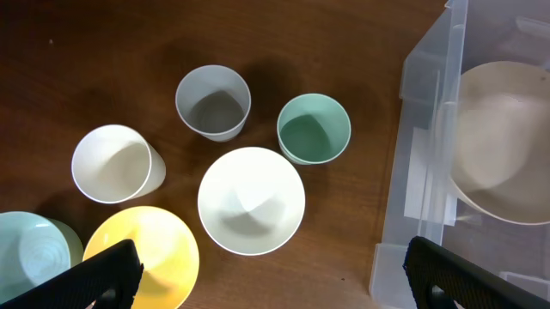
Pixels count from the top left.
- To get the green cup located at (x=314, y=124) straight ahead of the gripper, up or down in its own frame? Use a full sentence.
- In the end effector's frame, pointing straight at the green cup located at (x=314, y=124) requires the gripper to move down.
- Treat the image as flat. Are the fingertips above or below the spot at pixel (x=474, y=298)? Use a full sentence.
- In the image, the fingertips are above the spot at pixel (x=474, y=298).
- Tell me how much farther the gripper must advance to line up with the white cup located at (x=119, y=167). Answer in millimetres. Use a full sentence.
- In the gripper's forward direction, the gap from the tips to the white cup located at (x=119, y=167) measures 228 millimetres.
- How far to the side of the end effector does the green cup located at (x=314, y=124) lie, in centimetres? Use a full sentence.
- For the fingers to line up with the green cup located at (x=314, y=124), the hand should shift 5.0 centimetres right.
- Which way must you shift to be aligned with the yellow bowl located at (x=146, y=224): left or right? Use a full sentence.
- With respect to the fingers, the yellow bowl located at (x=146, y=224) is located on the left.
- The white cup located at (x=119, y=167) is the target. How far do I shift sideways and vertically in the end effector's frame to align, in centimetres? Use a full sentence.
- In the tool frame, pointing the fingers straight at the white cup located at (x=119, y=167) calls for a shift of 19.2 centimetres left and 9.1 centimetres down.
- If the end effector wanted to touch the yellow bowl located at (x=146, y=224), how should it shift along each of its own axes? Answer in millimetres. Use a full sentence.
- The TCP reaches the yellow bowl located at (x=146, y=224) after a tool-frame translation of 156 millimetres left, 150 millimetres down and 193 millimetres forward.
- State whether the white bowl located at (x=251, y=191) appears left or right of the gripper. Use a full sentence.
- To line up with the white bowl located at (x=251, y=191), the gripper must shift left.
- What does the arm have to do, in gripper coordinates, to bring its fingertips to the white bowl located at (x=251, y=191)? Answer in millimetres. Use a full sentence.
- In the end effector's own frame, reaching the white bowl located at (x=251, y=191) takes a move of 31 millimetres left, 127 millimetres down and 230 millimetres forward.
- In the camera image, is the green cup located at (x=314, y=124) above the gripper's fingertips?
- Yes.
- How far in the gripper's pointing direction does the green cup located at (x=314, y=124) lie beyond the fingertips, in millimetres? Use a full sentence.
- Counting only the direction the gripper points, the green cup located at (x=314, y=124) is ahead of the jaw tips by 278 millimetres.
